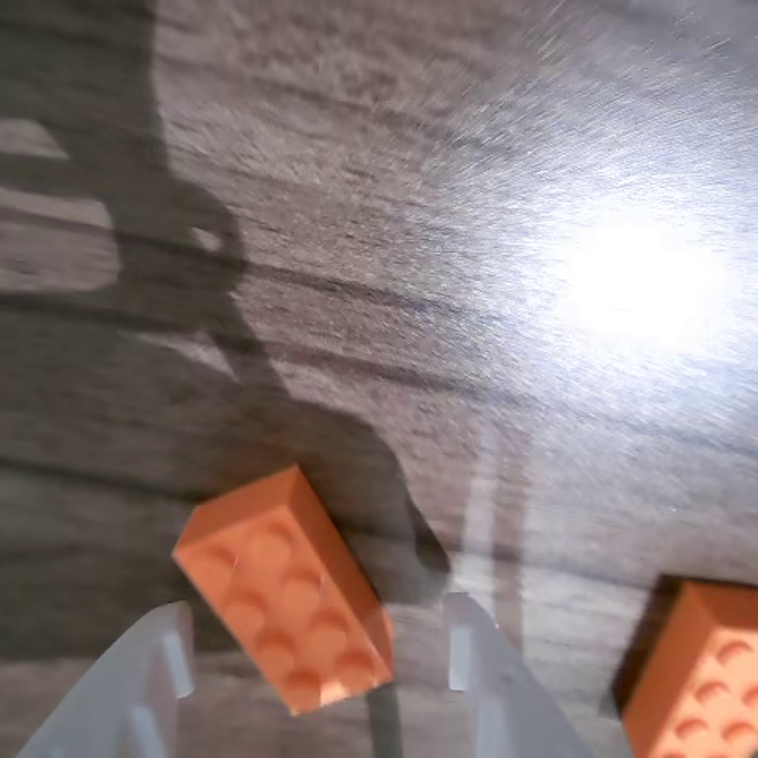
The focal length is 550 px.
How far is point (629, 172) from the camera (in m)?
0.062
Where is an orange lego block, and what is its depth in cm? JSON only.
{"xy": [259, 548], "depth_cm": 6.7}
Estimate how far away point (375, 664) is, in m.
0.075
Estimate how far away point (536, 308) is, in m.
0.068
